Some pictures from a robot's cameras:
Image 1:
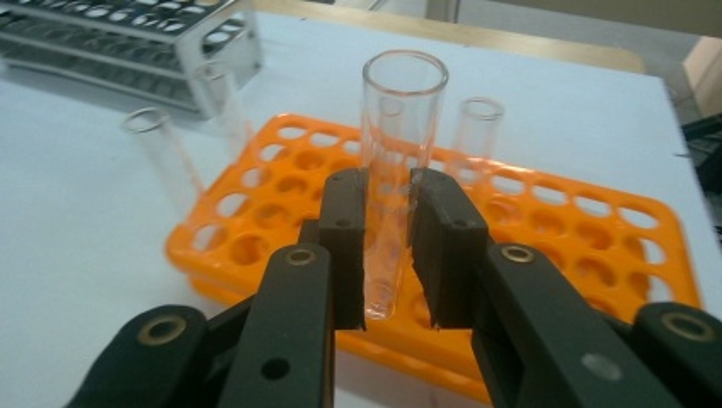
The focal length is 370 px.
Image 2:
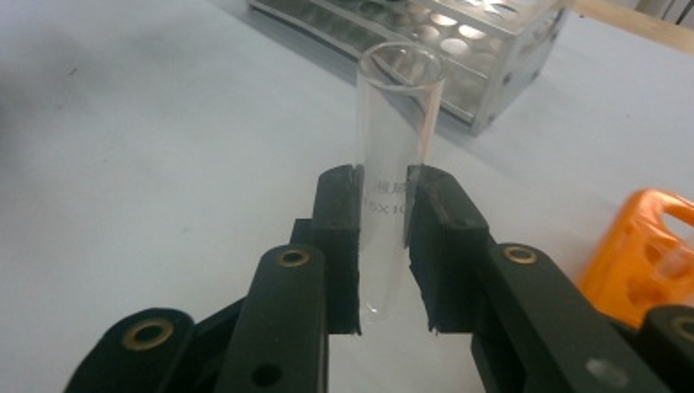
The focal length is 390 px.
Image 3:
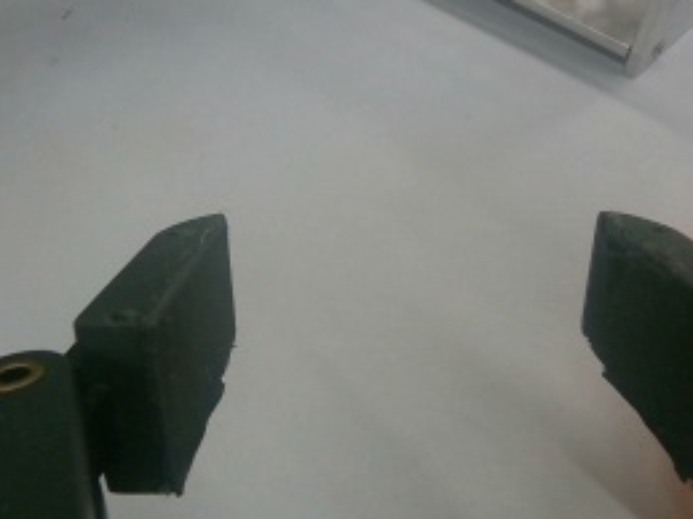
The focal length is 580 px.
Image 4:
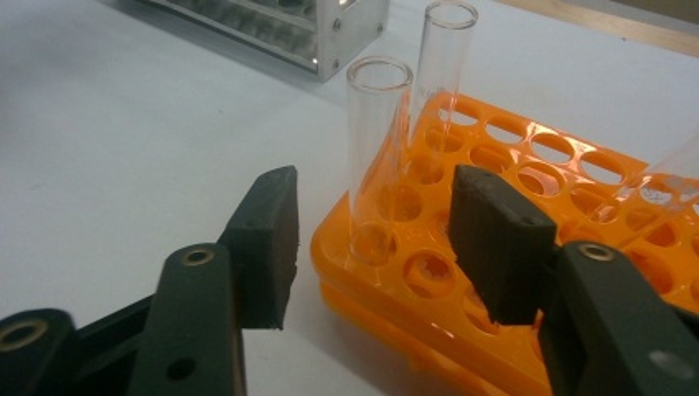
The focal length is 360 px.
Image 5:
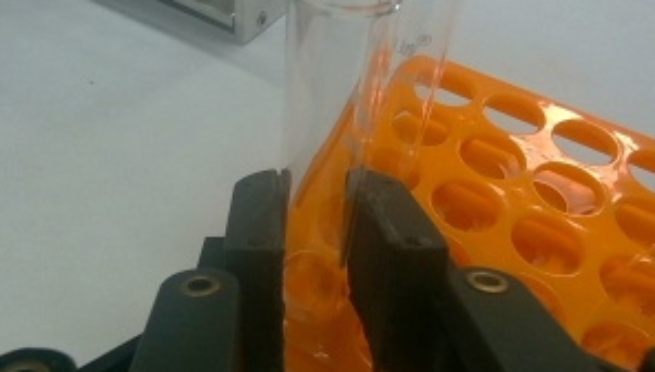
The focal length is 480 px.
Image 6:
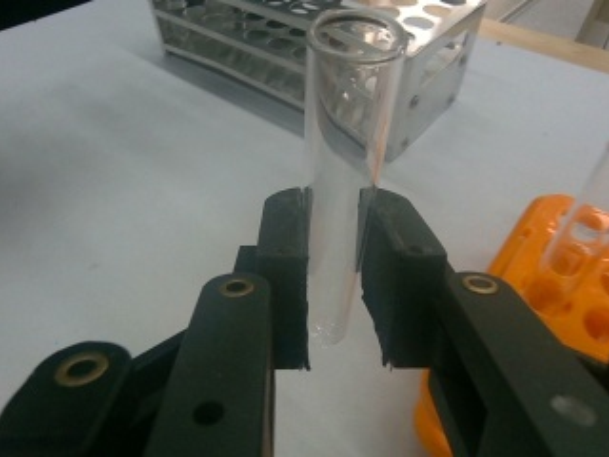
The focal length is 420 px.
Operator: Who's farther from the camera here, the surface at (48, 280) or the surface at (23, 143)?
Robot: the surface at (23, 143)
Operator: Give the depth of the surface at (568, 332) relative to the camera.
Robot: 14.2 cm
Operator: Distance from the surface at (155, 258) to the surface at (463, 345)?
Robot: 19.1 cm
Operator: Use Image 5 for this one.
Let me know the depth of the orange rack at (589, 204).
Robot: 14.1 cm
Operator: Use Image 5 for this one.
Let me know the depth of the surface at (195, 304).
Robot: 6.7 cm
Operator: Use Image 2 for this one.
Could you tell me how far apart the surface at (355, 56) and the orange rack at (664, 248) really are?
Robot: 22.9 cm
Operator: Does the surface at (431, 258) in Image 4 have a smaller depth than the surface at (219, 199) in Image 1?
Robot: yes
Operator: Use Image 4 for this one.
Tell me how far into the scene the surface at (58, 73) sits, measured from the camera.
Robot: 26.4 cm
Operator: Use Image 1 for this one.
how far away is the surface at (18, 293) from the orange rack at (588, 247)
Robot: 31.7 cm
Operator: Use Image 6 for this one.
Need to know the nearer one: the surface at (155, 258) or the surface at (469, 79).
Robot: the surface at (155, 258)
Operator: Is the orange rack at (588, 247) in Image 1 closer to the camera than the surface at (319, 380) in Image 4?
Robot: no
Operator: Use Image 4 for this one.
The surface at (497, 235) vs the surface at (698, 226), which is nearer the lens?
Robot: the surface at (497, 235)
